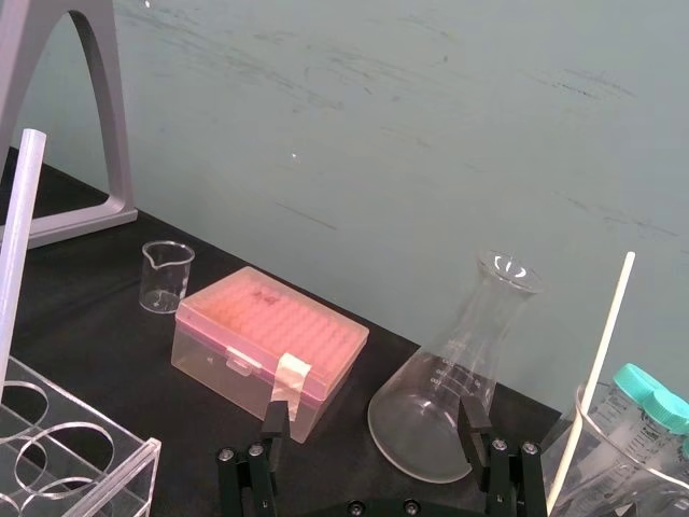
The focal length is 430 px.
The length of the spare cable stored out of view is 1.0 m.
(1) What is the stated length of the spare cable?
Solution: The stated length of the spare cable is 1.0 m.
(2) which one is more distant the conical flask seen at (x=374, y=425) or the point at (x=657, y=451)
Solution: The conical flask seen at (x=374, y=425).
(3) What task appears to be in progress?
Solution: Robotic handling of laboratory equipment
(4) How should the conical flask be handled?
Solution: It should be gripped gently and kept upright, as it appears to be fragile and made of glass.
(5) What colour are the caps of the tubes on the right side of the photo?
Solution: Turquoise
